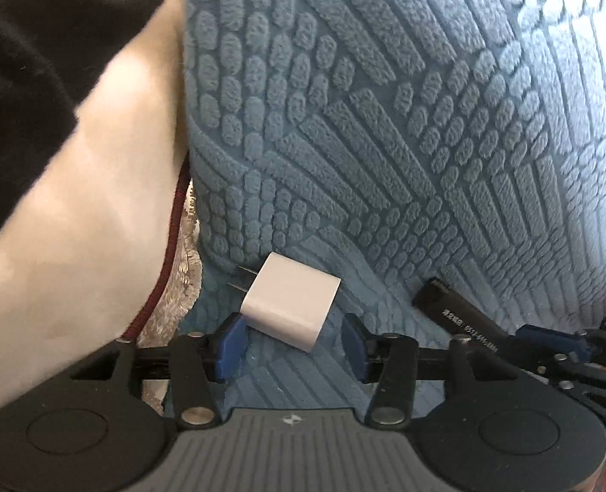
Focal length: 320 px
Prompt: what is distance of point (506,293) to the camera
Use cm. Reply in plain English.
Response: About 18.3 centimetres from the camera.

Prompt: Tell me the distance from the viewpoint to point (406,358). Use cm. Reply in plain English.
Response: Approximately 8.5 centimetres.

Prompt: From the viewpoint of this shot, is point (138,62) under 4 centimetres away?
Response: no

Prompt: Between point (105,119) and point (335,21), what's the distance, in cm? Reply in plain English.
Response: My estimate is 8.1 centimetres.

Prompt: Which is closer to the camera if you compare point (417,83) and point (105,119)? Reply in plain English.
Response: It looks like point (105,119) is nearer.

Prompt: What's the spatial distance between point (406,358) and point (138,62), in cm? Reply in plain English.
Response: My estimate is 12.8 centimetres.

